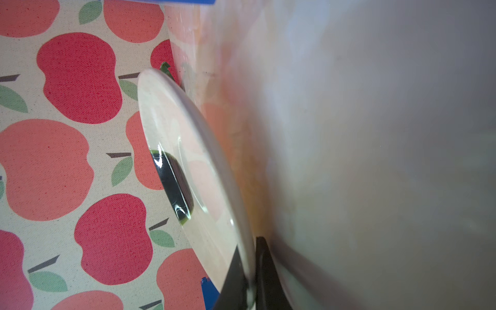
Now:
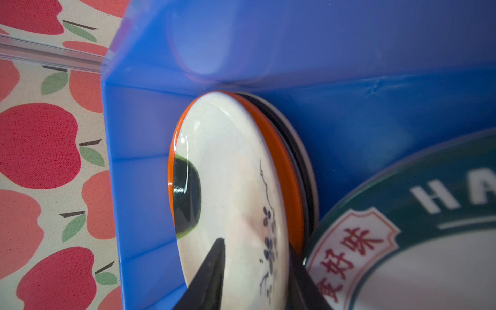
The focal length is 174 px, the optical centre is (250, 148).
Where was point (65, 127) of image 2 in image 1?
[103, 58]
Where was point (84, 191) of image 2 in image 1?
[128, 130]
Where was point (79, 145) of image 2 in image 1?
[118, 78]
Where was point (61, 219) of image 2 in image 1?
[109, 159]
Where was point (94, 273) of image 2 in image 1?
[148, 229]
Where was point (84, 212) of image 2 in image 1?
[131, 154]
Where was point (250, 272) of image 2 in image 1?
out of view
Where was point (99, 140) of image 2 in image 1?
[138, 73]
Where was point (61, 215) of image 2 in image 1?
[108, 154]
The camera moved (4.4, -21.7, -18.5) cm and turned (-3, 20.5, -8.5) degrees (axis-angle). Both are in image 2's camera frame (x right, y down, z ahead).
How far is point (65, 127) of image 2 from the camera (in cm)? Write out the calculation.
Match in image 1: (103, 58)
Lens distortion: small, but non-square pixels can throw off triangulation
Depth by eye: about 43.1 cm
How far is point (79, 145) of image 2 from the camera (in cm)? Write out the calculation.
Match in image 1: (118, 78)
Lens distortion: small
Corrected for the turn = (118, 78) rotated by (3, -20.5, 8.5) degrees = (-11, -5)
Parallax in y = -5 - 145 = -150 px
Pixels from centre = -5 - 148 = -153 px
Depth = (focal length * move down - pixels from centre * move ahead) / parallax = (174 * (-21.7) - (-153) * (-18.5)) / (-150) = (-3775.8 - 2830.5) / (-150) = -6606.3 / (-150) = 44.0 cm
